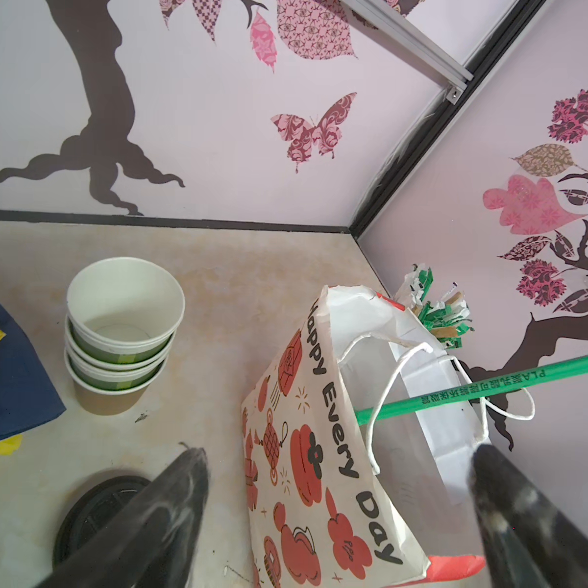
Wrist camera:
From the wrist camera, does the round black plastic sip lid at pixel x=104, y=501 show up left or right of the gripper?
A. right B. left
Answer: B
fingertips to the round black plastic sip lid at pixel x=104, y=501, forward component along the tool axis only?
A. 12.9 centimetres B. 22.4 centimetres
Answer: A
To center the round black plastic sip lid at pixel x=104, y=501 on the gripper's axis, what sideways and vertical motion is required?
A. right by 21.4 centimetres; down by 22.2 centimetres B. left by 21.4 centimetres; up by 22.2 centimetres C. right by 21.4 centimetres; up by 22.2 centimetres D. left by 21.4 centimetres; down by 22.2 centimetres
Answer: D
